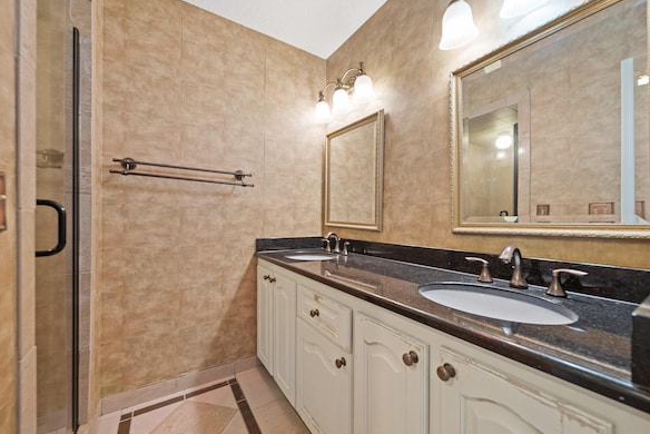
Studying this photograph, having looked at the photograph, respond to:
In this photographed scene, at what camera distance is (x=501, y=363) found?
0.55m

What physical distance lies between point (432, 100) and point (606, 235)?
3.01ft

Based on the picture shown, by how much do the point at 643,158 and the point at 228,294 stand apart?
6.69ft

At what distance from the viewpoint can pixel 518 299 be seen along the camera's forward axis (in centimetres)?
88

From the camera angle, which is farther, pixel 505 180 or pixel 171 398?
pixel 171 398

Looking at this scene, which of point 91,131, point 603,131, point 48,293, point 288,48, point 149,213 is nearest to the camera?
point 603,131

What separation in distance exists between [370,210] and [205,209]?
109 cm

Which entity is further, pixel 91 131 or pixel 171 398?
pixel 171 398

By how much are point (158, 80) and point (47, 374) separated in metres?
1.52

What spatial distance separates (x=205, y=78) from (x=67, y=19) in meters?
0.66

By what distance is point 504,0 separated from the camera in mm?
1009

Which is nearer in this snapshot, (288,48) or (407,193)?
(407,193)

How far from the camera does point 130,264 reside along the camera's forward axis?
1.52m

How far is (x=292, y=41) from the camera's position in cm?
199

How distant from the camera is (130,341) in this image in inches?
60.2

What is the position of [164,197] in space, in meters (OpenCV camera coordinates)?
(-0.98, -0.12, 1.60)

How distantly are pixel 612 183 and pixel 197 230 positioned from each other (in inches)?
77.2

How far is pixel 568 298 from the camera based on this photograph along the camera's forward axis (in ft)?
2.65

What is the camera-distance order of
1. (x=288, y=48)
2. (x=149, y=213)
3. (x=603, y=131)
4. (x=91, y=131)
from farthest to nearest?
(x=288, y=48)
(x=149, y=213)
(x=91, y=131)
(x=603, y=131)

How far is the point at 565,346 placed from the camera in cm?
49

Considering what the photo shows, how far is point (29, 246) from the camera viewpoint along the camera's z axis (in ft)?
1.99

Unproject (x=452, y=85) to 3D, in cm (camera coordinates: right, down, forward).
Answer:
(61, -63, 123)

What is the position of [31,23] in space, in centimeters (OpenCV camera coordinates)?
(-67, -44, 61)
